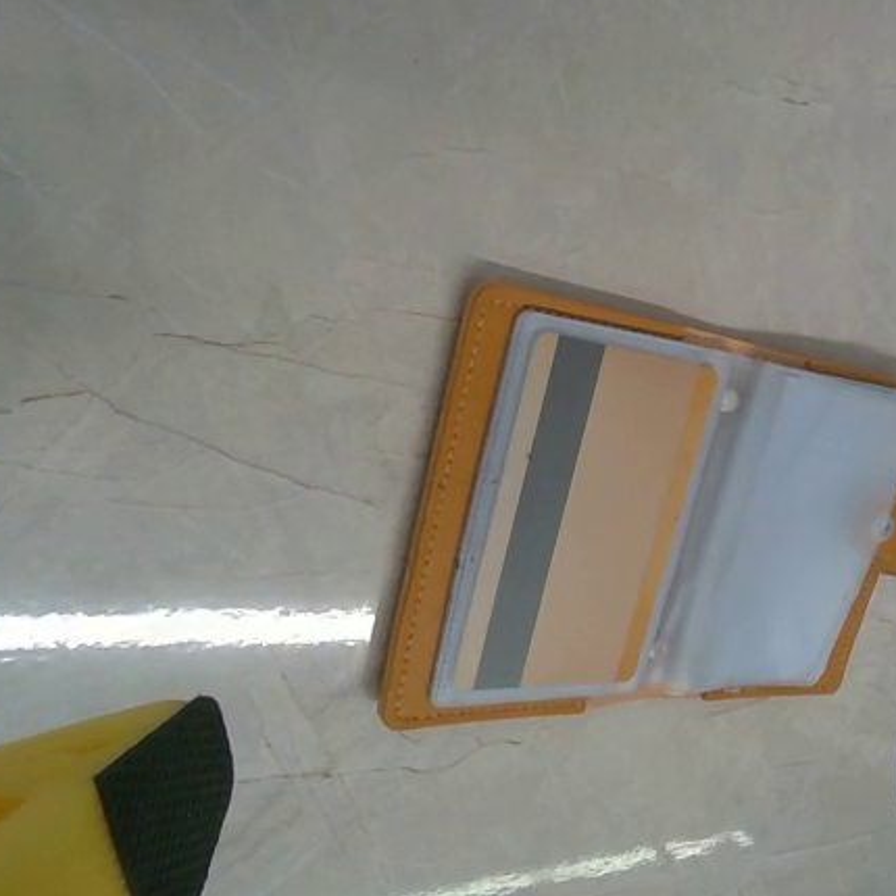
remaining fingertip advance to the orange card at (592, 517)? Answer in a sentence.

Moving straight along its axis, the tool tip reaches the level of the orange card at (592, 517) after 10.0 cm.

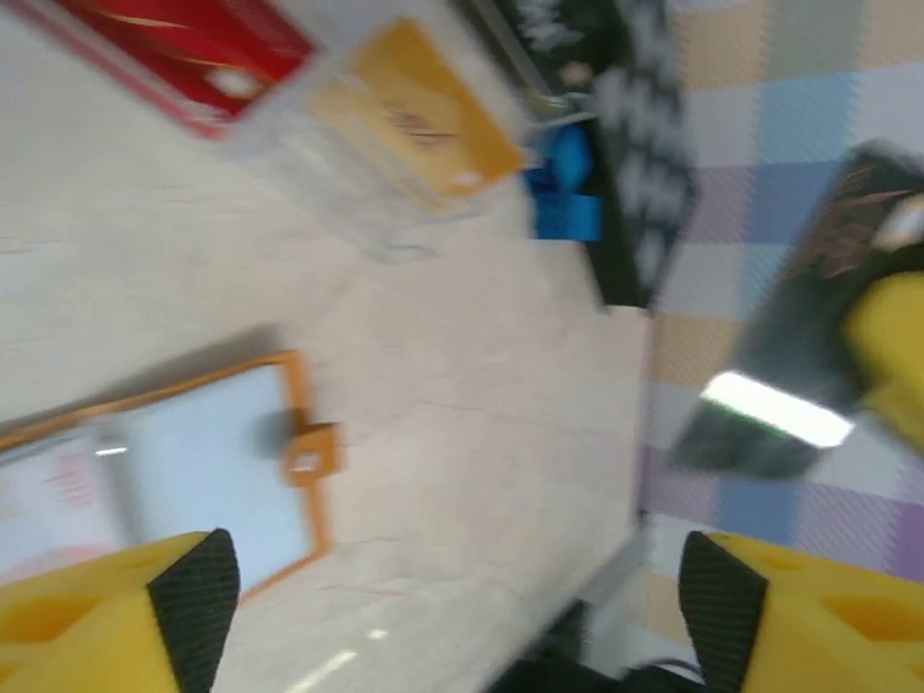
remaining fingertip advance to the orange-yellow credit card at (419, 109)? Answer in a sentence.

Moving straight along its axis, the tool tip reaches the level of the orange-yellow credit card at (419, 109) after 17.7 cm.

